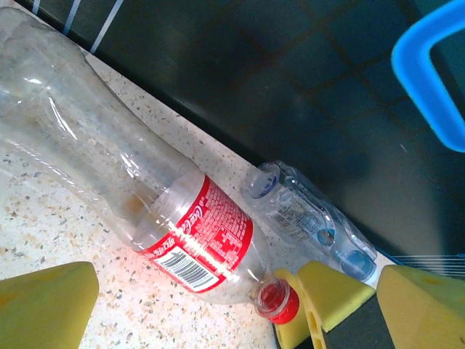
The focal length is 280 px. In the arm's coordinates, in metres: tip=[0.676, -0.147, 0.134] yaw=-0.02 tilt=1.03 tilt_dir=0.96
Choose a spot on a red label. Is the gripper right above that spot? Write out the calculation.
Red label: at (199, 254)
Spot straight below the gripper: (112, 270)
Error right in the image ~ 0.025 m
Error up in the image ~ 0.009 m
Image right, in the arm's axes = (cos(yaw), sin(yaw)) = (cos(-0.02), sin(-0.02)) = (1.000, -0.020)
Image up, in the arm's axes = (-sin(yaw), cos(yaw)) = (0.020, 1.000)
Move = error right * image right + error up * image up = 0.025 * (1.000, -0.020) + 0.009 * (0.020, 1.000) = (0.025, 0.008) m
New position = tip + move = (0.676, -0.147) + (0.025, 0.008) = (0.701, -0.139) m
Distance to move = sqrt(0.025**2 + 0.008**2) = 0.026 m
Lined up (within 0.02 m)? 0.026 >= 0.02, so no
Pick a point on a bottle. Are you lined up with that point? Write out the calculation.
Bottle: at (62, 118)
Spot straight below the gripper: (112, 270)
Error right in the image ~ -0.048 m
Error up in the image ~ 0.073 m
Image right, in the arm's axes = (cos(yaw), sin(yaw)) = (cos(-0.02), sin(-0.02)) = (1.000, -0.020)
Image up, in the arm's axes = (-sin(yaw), cos(yaw)) = (0.020, 1.000)
Move = error right * image right + error up * image up = -0.048 * (1.000, -0.020) + 0.073 * (0.020, 1.000) = (-0.047, 0.074) m
New position = tip + move = (0.676, -0.147) + (-0.047, 0.074) = (0.629, -0.073) m
Distance to move = sqrt((-0.047)**2 + 0.074**2) = 0.088 m
Lined up (within 0.02 m)? 0.088 >= 0.02, so no
